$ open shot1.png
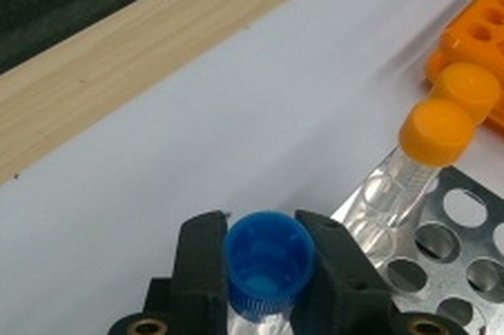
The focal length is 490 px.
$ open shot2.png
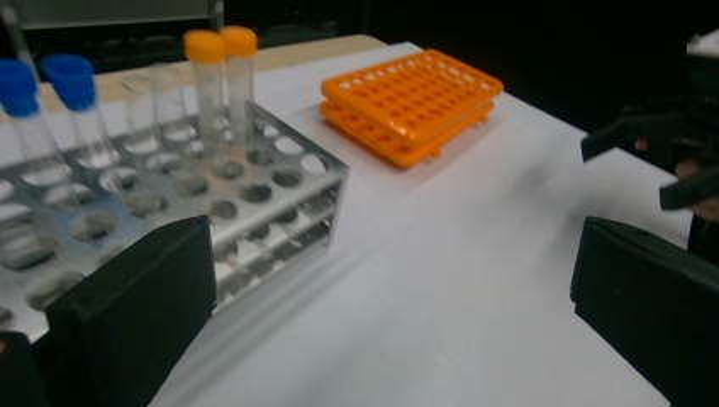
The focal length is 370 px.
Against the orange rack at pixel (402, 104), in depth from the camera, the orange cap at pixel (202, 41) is closer.
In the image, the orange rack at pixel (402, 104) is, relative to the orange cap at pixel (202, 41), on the right.
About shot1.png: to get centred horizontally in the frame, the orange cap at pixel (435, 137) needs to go left.
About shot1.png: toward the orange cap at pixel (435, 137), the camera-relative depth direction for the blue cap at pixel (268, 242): farther
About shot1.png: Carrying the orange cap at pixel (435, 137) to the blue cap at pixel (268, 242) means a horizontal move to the left in the frame.
